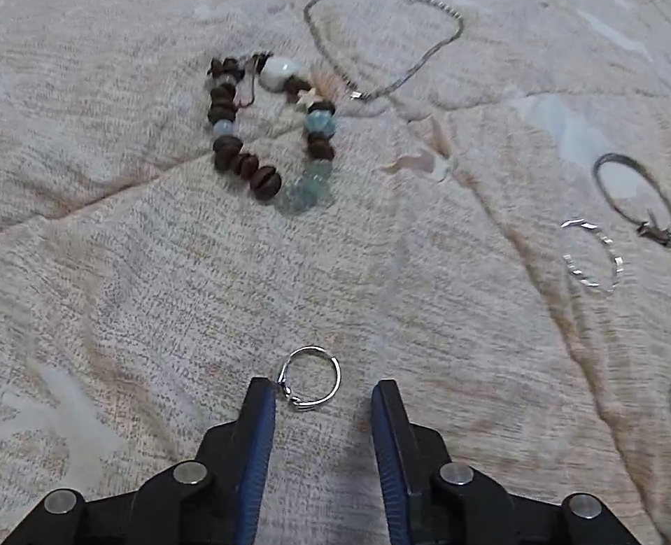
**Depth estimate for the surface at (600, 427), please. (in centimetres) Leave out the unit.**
13.7

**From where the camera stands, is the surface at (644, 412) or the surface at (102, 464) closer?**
surface at (102, 464)

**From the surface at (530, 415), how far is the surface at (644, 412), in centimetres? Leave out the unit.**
6.2

